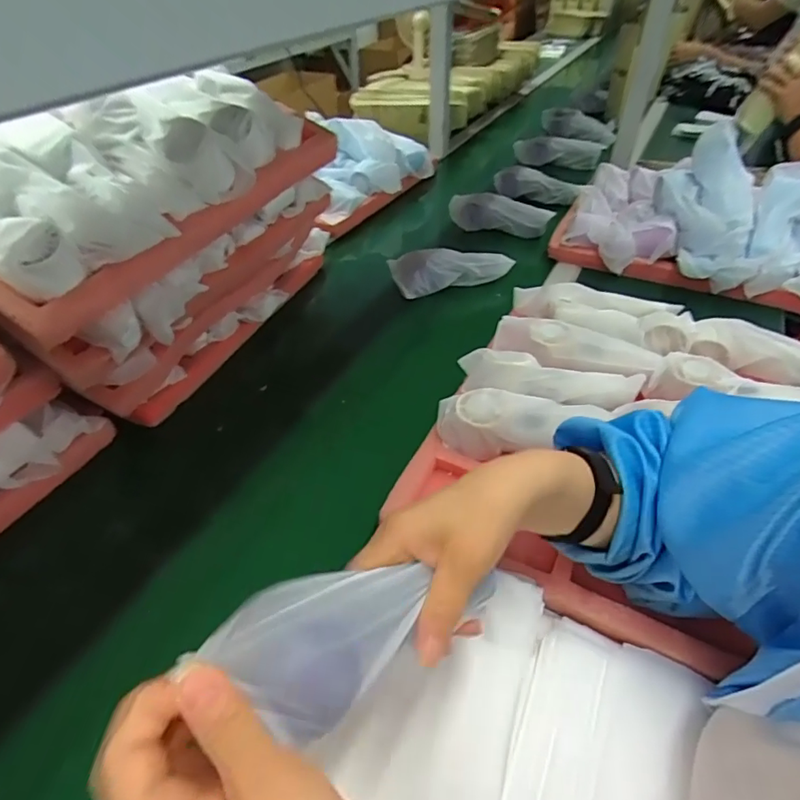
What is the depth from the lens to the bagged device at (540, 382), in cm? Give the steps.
Edge pixels: (459, 365), (640, 392)
True size across the view ≈ 19.8 cm
Apparent size = √((640 - 459)² + (392 - 365)²) = 183 px
Focal length ≈ 500 px
Distance = focal length × true size / apparent size = 500 × 19.8 / 183 = 54.1 cm
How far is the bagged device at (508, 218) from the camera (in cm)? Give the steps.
Edge pixels: (449, 203), (553, 216)
True size across the view ≈ 19.9 cm
Apparent size = √((553 - 449)² + (216 - 203)²) = 105 px
Distance = focal length × true size / apparent size = 500 × 19.9 / 105 = 94.8 cm
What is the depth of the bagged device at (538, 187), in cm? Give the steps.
Edge pixels: (493, 176), (577, 197)
True size across the view ≈ 18.3 cm
Apparent size = √((577 - 493)² + (197 - 176)²) = 87 px
Distance = focal length × true size / apparent size = 500 × 18.3 / 87 = 105.2 cm
